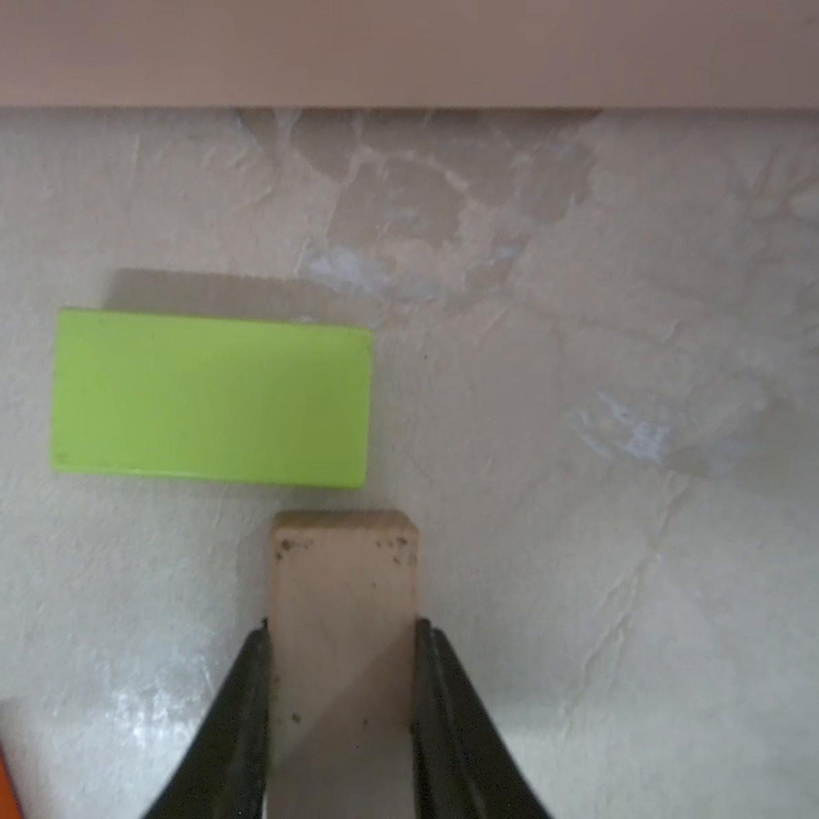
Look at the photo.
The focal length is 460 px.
Give the true size of the short lime-green block along its longest axis. In inches, please.
2.4
